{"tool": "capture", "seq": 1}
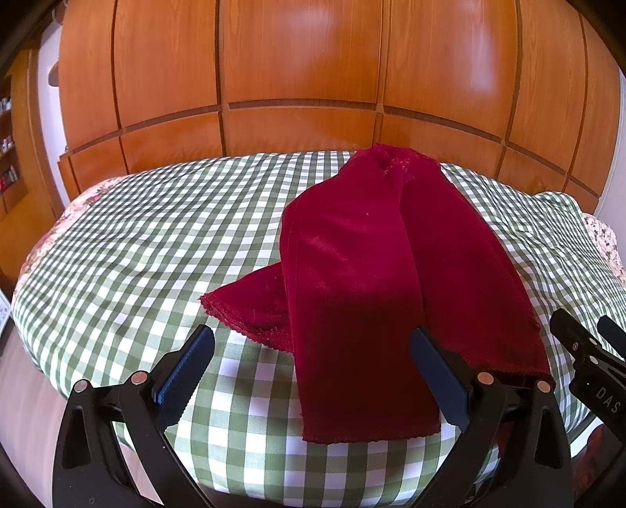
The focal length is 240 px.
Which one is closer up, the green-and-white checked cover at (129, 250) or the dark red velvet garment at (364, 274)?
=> The dark red velvet garment
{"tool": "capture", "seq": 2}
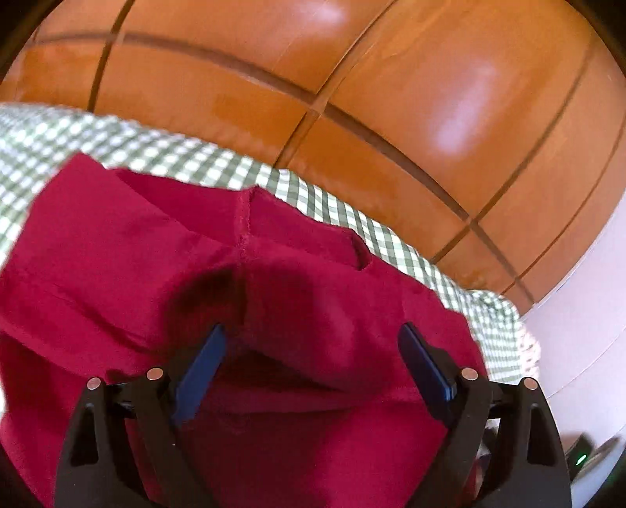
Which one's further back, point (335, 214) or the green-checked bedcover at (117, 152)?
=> Point (335, 214)
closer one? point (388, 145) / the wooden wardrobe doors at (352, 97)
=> The wooden wardrobe doors at (352, 97)
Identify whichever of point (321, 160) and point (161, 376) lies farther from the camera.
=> Point (321, 160)
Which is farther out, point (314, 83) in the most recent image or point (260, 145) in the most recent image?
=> Point (260, 145) in the most recent image
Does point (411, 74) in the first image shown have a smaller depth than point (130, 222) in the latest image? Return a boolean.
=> False
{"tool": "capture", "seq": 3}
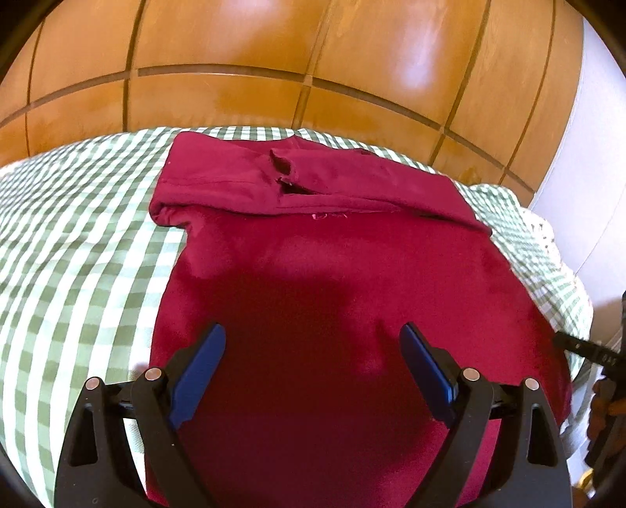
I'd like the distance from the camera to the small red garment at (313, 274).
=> 15.9 centimeters
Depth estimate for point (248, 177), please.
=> 20.9 centimeters
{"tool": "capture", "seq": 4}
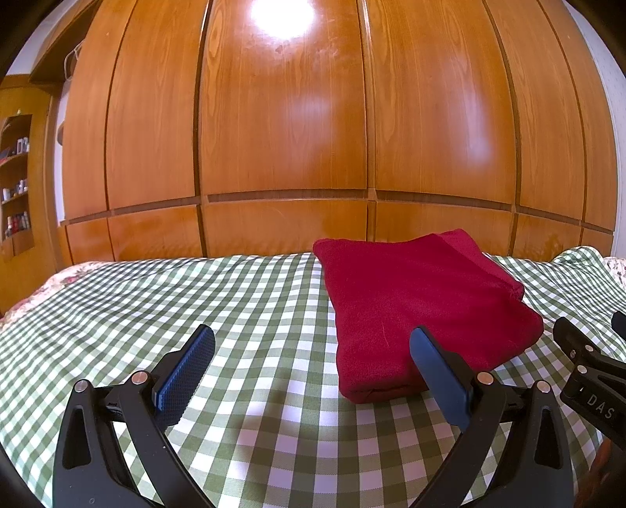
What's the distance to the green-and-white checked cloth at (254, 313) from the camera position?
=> 30.4 centimeters
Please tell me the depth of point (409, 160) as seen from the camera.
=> 41.0 centimeters
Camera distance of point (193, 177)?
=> 45.6 centimeters
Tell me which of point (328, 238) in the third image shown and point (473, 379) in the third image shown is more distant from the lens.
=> Point (328, 238) in the third image shown
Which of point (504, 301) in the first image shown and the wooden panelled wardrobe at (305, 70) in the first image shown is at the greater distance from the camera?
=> The wooden panelled wardrobe at (305, 70) in the first image shown
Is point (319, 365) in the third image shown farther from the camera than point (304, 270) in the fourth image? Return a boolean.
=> False
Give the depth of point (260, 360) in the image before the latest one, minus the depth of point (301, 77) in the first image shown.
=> -31.2 centimeters
